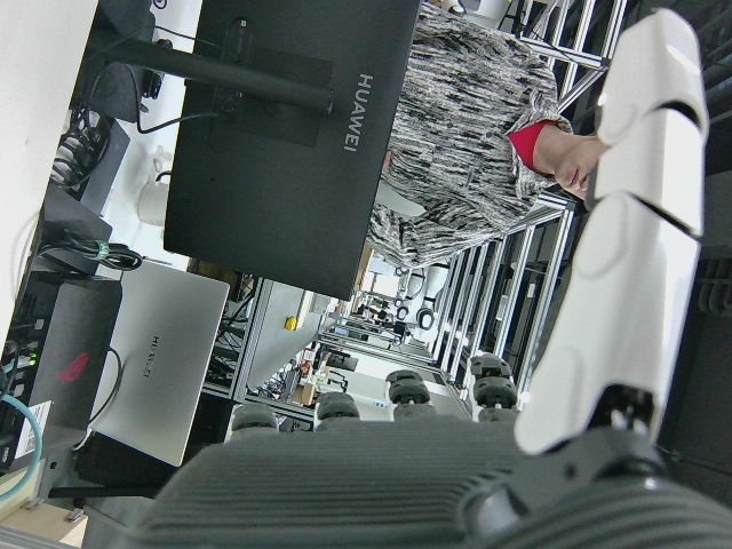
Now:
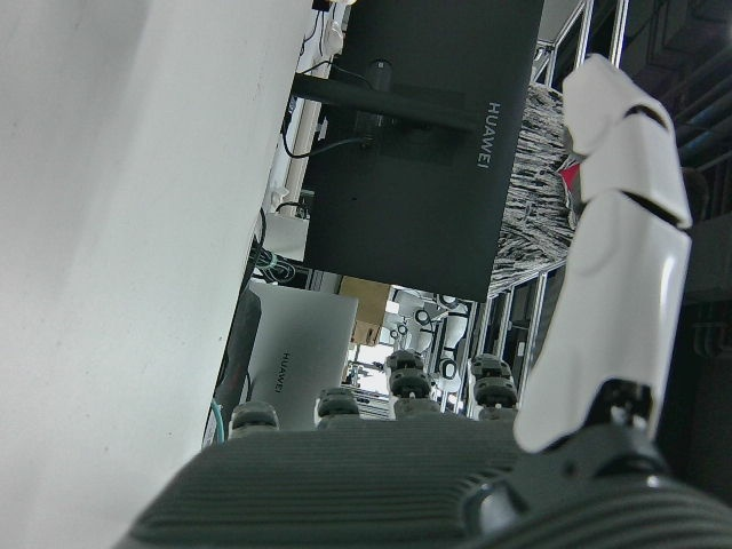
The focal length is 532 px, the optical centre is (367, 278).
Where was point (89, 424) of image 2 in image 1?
out of view
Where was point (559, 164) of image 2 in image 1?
[510, 125]
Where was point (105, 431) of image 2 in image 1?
out of view
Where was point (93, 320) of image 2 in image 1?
out of view
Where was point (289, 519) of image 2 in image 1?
on the gripper
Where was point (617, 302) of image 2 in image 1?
moved
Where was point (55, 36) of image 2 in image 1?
out of view
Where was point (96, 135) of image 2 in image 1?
out of view
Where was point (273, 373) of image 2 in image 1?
[142, 356]
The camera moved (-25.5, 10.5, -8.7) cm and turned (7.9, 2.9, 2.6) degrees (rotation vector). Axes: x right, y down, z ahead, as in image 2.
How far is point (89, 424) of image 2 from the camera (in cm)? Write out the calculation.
Match in image 1: out of view, so can't triangulate
Depth by eye ≈ 33.6 cm
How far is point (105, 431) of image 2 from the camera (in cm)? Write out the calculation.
Match in image 1: out of view, so can't triangulate
Depth by eye ≈ 36.1 cm
